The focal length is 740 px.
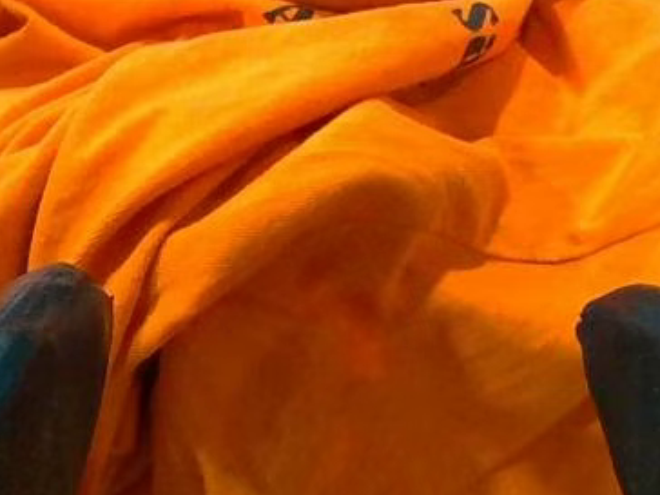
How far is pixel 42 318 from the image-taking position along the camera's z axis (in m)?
0.079

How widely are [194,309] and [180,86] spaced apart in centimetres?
5.1

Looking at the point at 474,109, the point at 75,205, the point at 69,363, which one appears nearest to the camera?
the point at 69,363

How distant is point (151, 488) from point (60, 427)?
0.253ft

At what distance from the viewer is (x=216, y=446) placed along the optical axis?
0.140m

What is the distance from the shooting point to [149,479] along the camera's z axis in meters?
0.151

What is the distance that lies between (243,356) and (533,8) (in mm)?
148

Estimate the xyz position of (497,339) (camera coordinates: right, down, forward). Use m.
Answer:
(0.032, 0.018, 0.141)

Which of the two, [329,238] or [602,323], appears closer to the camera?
[602,323]

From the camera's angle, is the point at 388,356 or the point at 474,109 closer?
the point at 388,356

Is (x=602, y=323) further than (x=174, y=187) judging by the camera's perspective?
No

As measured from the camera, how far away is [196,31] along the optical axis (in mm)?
210

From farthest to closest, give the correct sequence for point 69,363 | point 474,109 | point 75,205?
point 474,109, point 75,205, point 69,363

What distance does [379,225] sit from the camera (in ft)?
0.440

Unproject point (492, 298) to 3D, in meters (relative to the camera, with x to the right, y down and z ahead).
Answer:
(0.031, 0.010, 0.142)

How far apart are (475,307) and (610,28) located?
11.2 centimetres

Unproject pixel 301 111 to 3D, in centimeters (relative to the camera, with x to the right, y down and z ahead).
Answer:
(-0.6, -2.6, 14.4)

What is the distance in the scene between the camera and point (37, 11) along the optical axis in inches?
8.20

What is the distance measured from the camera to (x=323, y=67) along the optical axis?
0.154 m

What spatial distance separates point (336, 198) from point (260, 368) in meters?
0.038

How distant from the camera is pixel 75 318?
0.087m

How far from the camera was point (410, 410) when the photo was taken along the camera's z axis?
14.6cm

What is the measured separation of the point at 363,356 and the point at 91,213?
0.191ft
